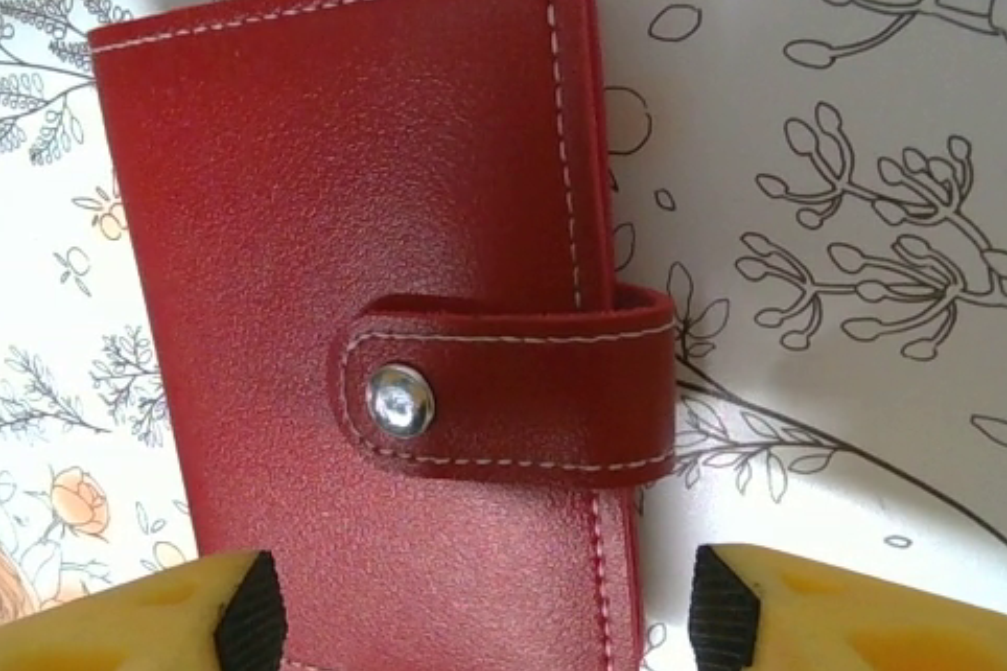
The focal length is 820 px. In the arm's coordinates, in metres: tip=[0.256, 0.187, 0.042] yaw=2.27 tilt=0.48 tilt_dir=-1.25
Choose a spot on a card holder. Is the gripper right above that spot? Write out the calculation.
Card holder: at (370, 379)
Going straight down, the gripper lands at: (531, 526)
Offset right in the picture ~ -0.019 m
Offset up in the picture ~ 0.020 m
Picture right, in the arm's axes = (cos(yaw), sin(yaw)) = (cos(2.27), sin(2.27)) = (-0.644, 0.765)
Picture up, in the arm's axes = (-sin(yaw), cos(yaw)) = (-0.765, -0.644)
Move = offset right * picture right + offset up * picture up = -0.019 * (-0.644, 0.765) + 0.020 * (-0.765, -0.644) = (-0.003, -0.027) m
Target = tip + move = (0.256, 0.187) + (-0.003, -0.027) = (0.253, 0.160) m
Length of the move = sqrt((-0.003)**2 + (-0.027)**2) = 0.027 m
Lined up (within 0.02 m)? 0.027 >= 0.02, so no
